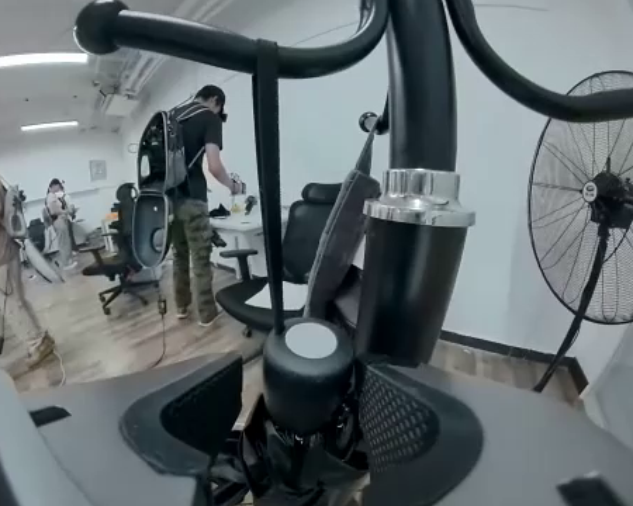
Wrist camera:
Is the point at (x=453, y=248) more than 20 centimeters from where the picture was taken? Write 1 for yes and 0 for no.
0
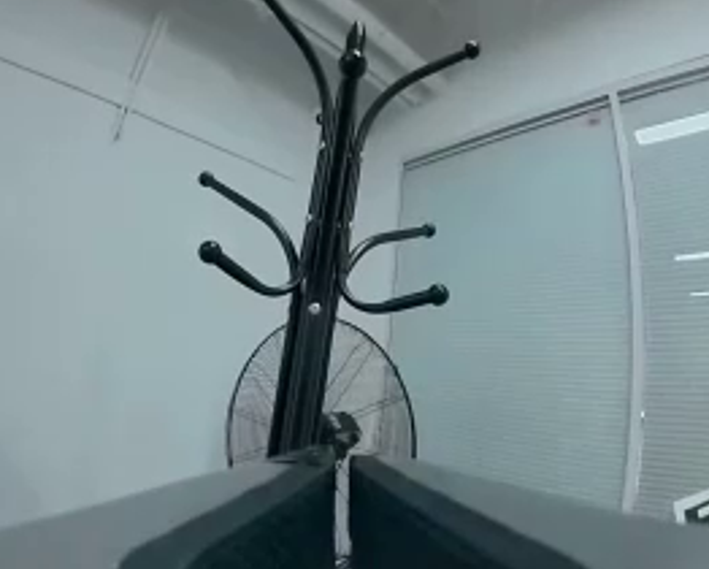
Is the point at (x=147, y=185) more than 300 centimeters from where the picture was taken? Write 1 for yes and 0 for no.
0
